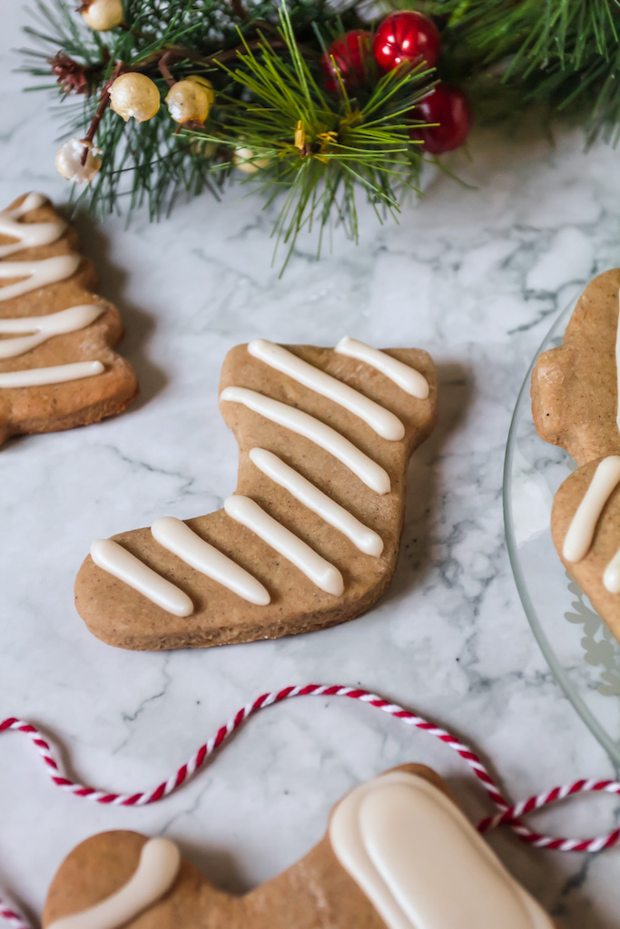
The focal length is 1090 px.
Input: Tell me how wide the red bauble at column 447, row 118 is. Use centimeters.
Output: About 1.6 cm
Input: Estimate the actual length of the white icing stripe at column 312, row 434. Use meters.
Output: About 0.040 m
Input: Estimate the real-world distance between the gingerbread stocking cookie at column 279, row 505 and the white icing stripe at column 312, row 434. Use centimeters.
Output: About 1.8 cm
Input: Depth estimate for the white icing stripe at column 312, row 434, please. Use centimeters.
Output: About 23.1 cm
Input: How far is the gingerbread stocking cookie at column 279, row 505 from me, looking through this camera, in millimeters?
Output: About 223 mm
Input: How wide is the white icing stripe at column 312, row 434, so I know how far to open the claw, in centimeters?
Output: About 0.4 cm
